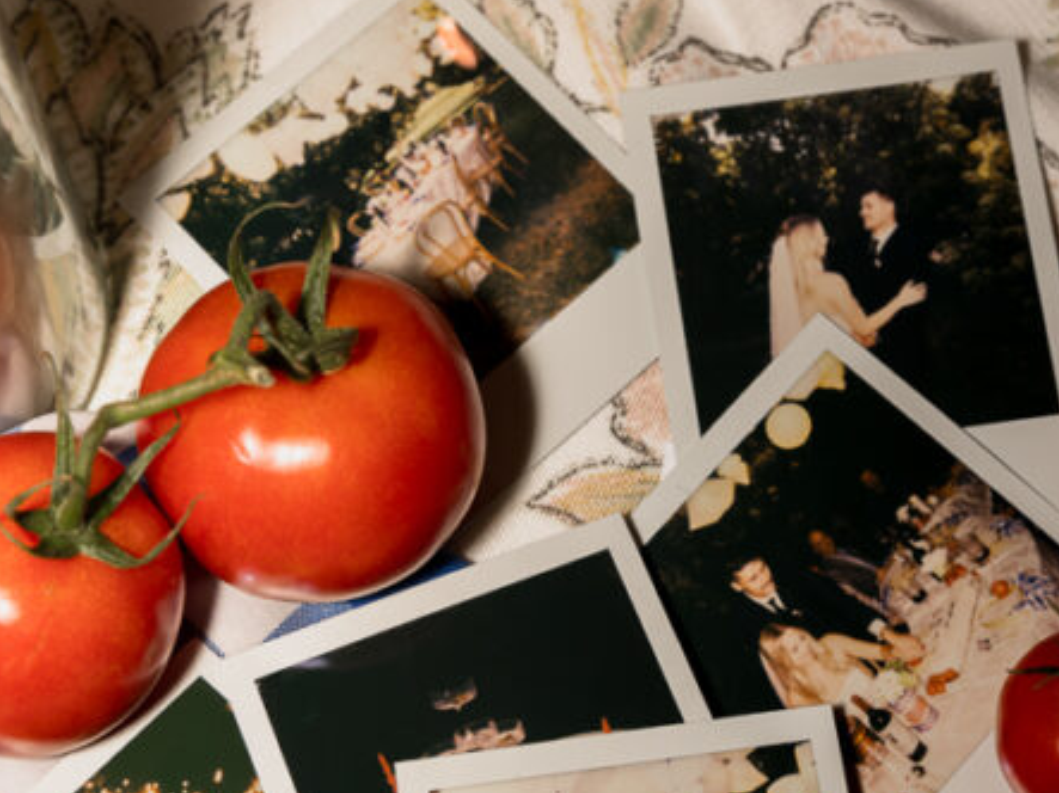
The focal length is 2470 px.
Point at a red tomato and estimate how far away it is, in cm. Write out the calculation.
Location: (321, 445)
Endpoints: (173, 517), (472, 371)
Apparent size = sqrt((472 - 173)^2 + (517 - 371)^2) = 333 px
True size ≈ 6.3 cm
Distance = focal length * true size / apparent size = 2470 * 6.3 / 333 = 46.7 cm
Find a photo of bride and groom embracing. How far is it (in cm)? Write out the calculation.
Location: (857, 232)
Endpoints: (641, 187), (1057, 275)
Apparent size = sqrt((1057 - 641)^2 + (275 - 187)^2) = 425 px
True size ≈ 9.2 cm
Distance = focal length * true size / apparent size = 2470 * 9.2 / 425 = 53.5 cm
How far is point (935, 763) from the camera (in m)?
0.501
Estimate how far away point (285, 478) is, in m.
0.460
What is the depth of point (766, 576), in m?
0.510
